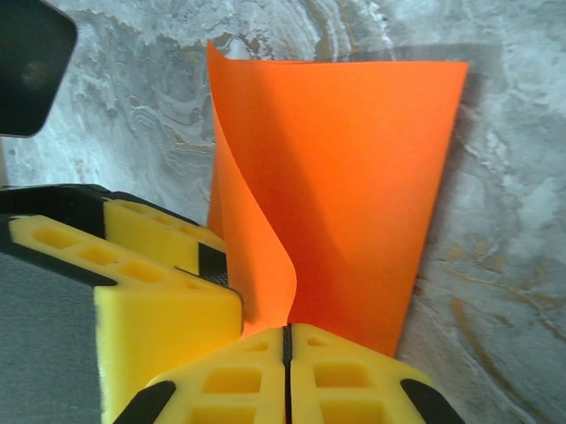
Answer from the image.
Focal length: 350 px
Operator check: the paper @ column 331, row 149 left or right of TCP?
Answer: right
Along the approach axis only, how far from the fingertips to the paper? Use centimeters.
Answer: 2.5 cm
Up or down from the gripper's aim in the wrist cam: how far to the paper? Use centimeters.
Answer: up: 4.7 cm
